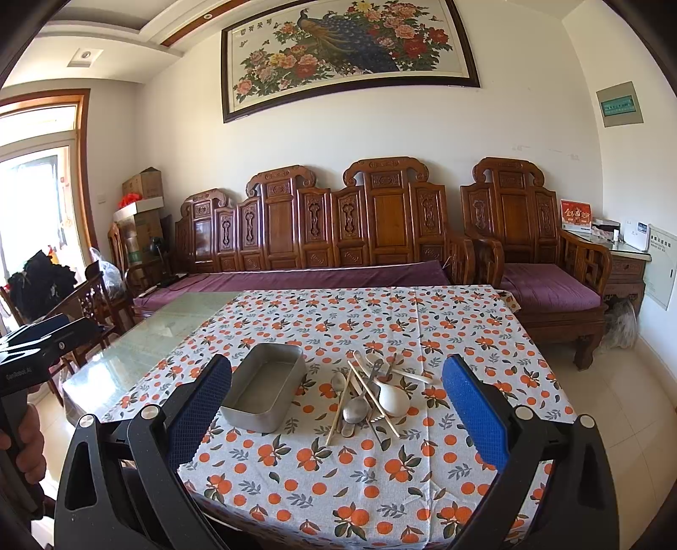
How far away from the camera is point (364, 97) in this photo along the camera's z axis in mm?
1341

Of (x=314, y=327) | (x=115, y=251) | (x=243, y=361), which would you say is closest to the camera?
(x=243, y=361)

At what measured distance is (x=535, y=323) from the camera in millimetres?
852

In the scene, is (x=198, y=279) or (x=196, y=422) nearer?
(x=196, y=422)

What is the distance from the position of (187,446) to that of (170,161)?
8.317ft

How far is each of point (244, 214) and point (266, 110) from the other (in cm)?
78.6

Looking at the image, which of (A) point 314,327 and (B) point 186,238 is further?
(B) point 186,238

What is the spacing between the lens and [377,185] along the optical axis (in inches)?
58.66

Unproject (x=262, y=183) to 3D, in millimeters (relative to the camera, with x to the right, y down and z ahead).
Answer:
(-515, -707, 1656)

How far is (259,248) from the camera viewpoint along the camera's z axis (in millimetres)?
1749

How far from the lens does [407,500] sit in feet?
0.828

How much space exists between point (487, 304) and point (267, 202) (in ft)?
4.893

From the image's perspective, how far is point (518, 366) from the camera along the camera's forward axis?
0.448 m

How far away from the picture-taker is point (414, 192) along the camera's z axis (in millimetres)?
1437

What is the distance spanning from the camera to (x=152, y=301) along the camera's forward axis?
141.7 cm

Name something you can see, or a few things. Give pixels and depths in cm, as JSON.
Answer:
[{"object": "utensils", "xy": [372, 391], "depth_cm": 47.2}, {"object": "metal tray", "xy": [265, 387], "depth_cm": 51.0}, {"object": "orange-print tablecloth", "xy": [444, 326], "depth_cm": 65.0}]

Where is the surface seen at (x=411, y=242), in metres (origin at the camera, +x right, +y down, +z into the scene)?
(0.438, -0.254, 1.488)

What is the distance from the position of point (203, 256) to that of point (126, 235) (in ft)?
2.531
